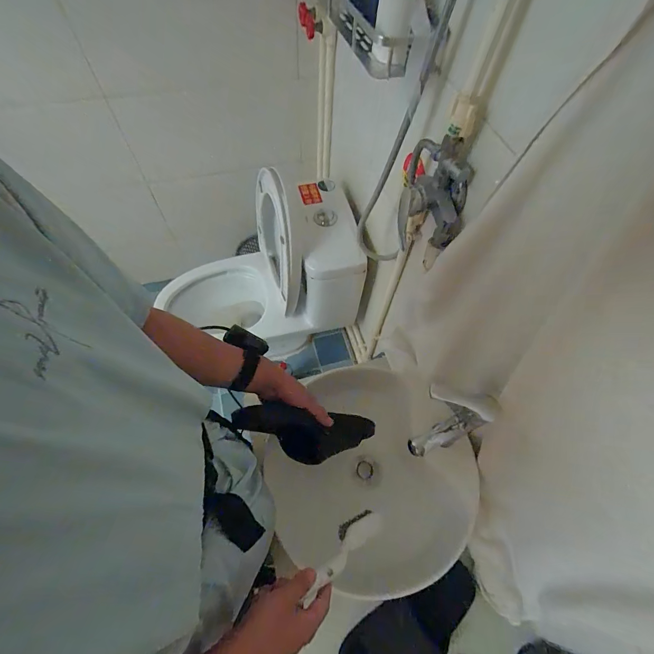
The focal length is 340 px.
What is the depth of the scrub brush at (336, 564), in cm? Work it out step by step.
Edge pixels: (380, 516), (300, 602)
Physical size parallel to the image plane ≈ 17.3 cm
Size in pixels = √((380 − 300)² + (602 − 516)²) = 117 px
Depth = focal length × physical size / size in pixels = 340 × 17.3 / 117 = 50.3 cm
